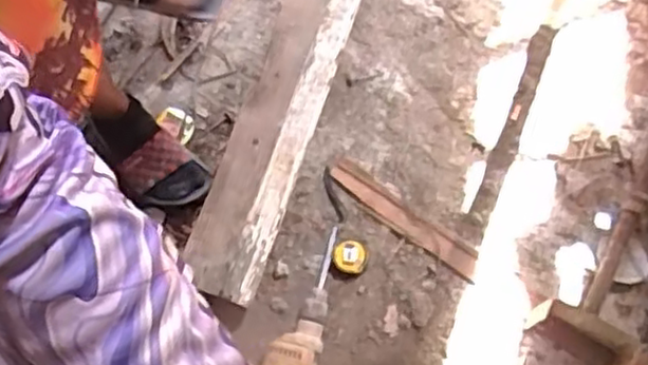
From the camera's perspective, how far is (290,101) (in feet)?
4.101

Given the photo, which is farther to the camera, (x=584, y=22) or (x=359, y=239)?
(x=584, y=22)

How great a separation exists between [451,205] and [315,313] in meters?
0.299

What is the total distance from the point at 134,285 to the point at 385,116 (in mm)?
1055

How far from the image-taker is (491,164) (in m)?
1.291

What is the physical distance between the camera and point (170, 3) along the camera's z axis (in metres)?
1.160

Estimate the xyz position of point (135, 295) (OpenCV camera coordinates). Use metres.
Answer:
(-0.072, 0.043, 0.285)

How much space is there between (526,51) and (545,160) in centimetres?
20.9

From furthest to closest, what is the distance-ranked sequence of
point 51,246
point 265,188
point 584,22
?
point 584,22 > point 265,188 > point 51,246

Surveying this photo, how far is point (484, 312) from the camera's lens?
1.219m

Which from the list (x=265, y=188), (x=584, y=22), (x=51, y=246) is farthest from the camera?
(x=584, y=22)

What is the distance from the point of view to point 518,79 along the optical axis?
1355 millimetres

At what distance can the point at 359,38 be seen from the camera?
134.1 centimetres

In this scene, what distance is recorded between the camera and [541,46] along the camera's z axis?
136.1 centimetres

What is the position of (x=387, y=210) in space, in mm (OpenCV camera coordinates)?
(107, 47, 1268)

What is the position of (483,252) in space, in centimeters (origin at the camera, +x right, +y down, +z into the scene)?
(26.3, 11.6, 124.5)

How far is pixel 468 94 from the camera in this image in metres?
1.333

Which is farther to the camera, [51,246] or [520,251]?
[520,251]

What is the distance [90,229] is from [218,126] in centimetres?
103.4

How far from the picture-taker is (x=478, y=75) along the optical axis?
1.341m

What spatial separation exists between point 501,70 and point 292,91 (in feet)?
1.261

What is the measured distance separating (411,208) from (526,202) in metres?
0.197
